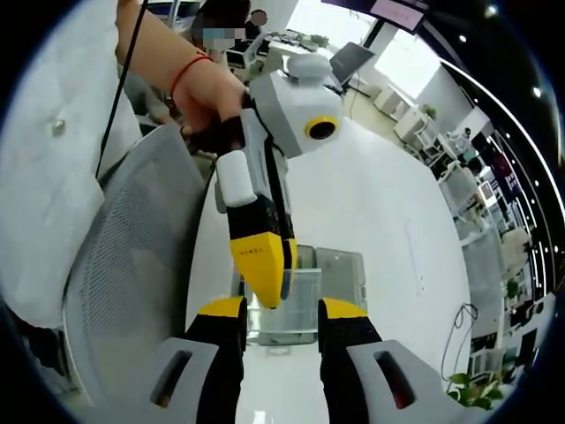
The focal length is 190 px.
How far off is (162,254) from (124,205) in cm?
9.9

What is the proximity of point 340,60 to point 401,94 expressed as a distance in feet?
13.066

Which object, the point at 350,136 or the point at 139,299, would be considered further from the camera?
the point at 350,136

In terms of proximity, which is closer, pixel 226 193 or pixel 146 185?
pixel 226 193

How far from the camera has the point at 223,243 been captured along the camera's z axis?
1.002 ft

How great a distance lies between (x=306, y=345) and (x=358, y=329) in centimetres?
26.0

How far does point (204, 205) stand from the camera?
1.064 ft

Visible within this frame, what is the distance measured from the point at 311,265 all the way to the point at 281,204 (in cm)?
17.7

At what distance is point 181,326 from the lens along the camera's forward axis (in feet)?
0.740

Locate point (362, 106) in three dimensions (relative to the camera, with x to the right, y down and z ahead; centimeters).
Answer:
(168.5, -234.0, 323.1)

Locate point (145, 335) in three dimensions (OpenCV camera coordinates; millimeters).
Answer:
(-179, 154, 155)

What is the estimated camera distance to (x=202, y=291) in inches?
10.07

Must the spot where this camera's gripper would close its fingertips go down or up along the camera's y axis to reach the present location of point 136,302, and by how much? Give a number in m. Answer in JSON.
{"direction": "down", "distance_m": 0.050}

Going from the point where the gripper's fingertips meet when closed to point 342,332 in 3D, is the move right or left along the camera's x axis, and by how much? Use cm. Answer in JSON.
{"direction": "right", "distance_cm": 2.2}

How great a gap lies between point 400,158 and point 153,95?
45.35 inches

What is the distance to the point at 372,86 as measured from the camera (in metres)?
3.482

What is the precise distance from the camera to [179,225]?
0.279 meters

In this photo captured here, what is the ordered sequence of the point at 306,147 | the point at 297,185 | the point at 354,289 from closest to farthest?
the point at 306,147
the point at 354,289
the point at 297,185

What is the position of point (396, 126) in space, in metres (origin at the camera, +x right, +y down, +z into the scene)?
(2.367, -1.867, 3.051)

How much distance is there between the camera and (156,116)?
0.547 meters

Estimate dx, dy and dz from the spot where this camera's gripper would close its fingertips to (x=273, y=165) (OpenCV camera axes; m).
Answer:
(-0.013, -0.106, 0.032)

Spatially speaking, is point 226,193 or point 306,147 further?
point 306,147

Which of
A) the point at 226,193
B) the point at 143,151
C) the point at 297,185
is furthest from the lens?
the point at 297,185

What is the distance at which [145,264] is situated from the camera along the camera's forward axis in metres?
0.200

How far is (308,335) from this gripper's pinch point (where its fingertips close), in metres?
0.175

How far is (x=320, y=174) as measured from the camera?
47.1 centimetres

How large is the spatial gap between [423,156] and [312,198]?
144.06 inches
